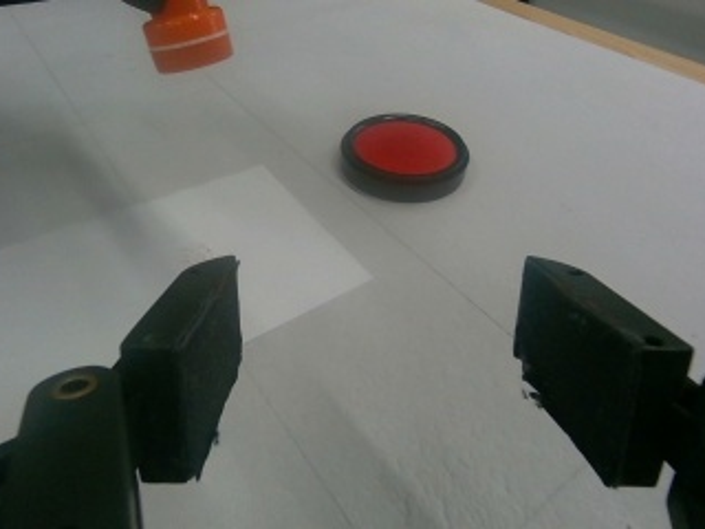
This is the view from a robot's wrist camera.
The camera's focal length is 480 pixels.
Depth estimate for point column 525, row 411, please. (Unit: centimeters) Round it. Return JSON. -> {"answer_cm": 17}
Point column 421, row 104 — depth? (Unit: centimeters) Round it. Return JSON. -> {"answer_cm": 32}
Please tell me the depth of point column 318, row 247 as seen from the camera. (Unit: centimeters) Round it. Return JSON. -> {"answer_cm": 22}
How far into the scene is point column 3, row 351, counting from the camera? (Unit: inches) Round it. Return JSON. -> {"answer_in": 7}
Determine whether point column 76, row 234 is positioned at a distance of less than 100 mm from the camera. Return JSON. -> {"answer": false}
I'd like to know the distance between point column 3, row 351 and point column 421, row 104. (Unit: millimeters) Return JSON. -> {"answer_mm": 268}
